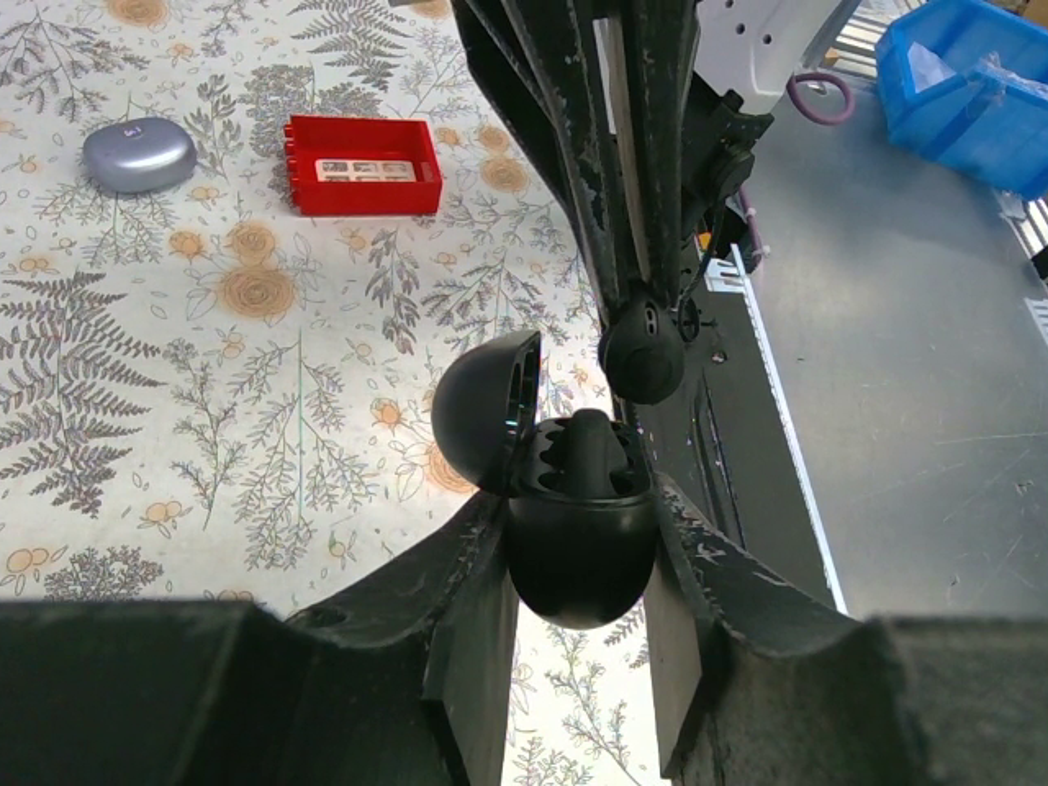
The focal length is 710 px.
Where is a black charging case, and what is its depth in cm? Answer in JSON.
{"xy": [582, 549], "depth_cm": 10.2}
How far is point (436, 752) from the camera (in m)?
0.065
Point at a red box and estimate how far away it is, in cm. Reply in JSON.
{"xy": [364, 164], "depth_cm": 52.7}
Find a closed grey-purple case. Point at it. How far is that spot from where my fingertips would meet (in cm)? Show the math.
Where the fingertips would meet: pixel (580, 489), depth: about 14.9 cm
Closed grey-purple case: pixel (138, 156), depth: about 44.4 cm
Ahead = object depth - fingertip depth = 44.4 - 14.9 = 29.5 cm
Right of the fingertips: about -28.7 cm
Down from the fingertips: about -17.4 cm
Distance = sqrt(ahead^2 + right^2 + down^2) = sqrt(29.5^2 + (-28.7)^2 + (-17.4)^2) = 44.7 cm
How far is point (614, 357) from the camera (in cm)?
13.5
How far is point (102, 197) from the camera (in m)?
0.447
